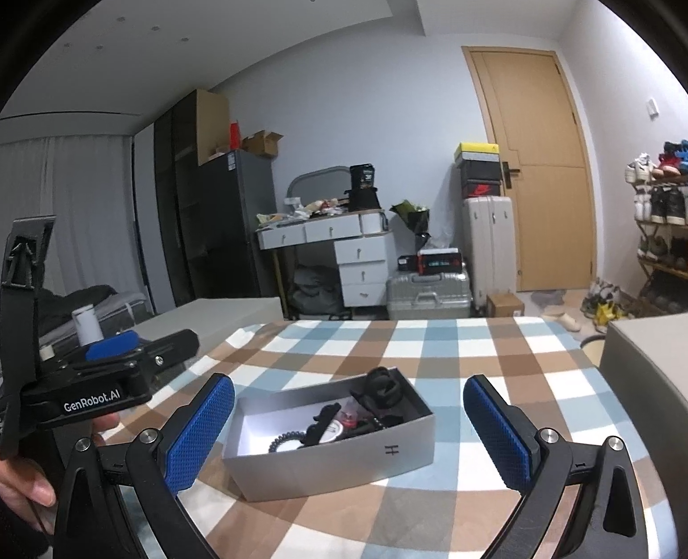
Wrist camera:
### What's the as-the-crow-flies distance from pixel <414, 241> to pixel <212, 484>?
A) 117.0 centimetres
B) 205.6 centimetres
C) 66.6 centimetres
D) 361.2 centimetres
B) 205.6 centimetres

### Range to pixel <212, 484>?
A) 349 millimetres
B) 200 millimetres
B) 200 millimetres

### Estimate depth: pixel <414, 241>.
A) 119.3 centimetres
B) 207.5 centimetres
B) 207.5 centimetres

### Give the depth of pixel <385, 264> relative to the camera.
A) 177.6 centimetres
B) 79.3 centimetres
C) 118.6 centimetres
A) 177.6 centimetres

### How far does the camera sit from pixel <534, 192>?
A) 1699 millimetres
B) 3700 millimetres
A) 1699 millimetres

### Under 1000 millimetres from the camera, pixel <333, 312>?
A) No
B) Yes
A) No

